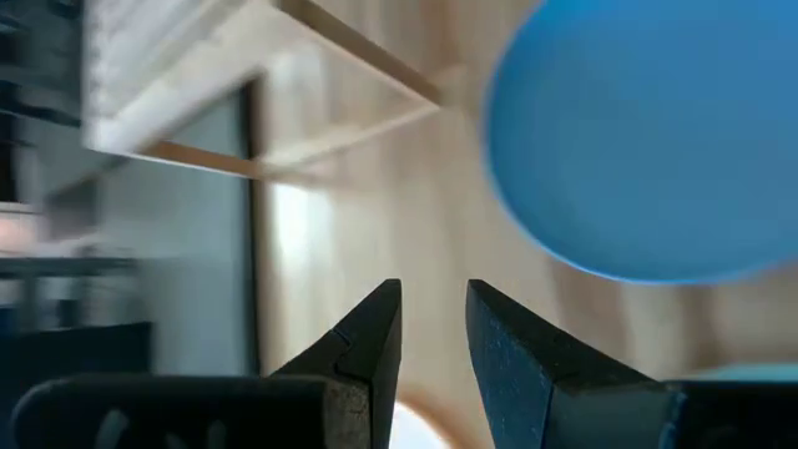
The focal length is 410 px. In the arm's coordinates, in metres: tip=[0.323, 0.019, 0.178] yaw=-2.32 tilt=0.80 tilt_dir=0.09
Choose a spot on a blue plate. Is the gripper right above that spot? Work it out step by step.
Blue plate: pixel (641, 132)
Where the gripper would land: (596, 292)
Offset right in the picture ≈ 0.035 m
Offset up in the picture ≈ 0.096 m
Picture right, in the arm's axes = (cos(yaw), sin(yaw)) = (cos(-2.32), sin(-2.32)) = (-0.681, -0.732)
Picture up, in the arm's axes = (-sin(yaw), cos(yaw)) = (0.732, -0.681)
Move = offset right × picture right + offset up × picture up = 0.035 × (-0.681, -0.732) + 0.096 × (0.732, -0.681) = (0.046, -0.091) m
Target = tip + move = (0.323, 0.019) + (0.046, -0.091) = (0.369, -0.072) m
Length of the move = √(0.046² + (-0.091)²) = 0.102 m
Lined up (within 0.02 m)? 0.102 ≥ 0.02, so no
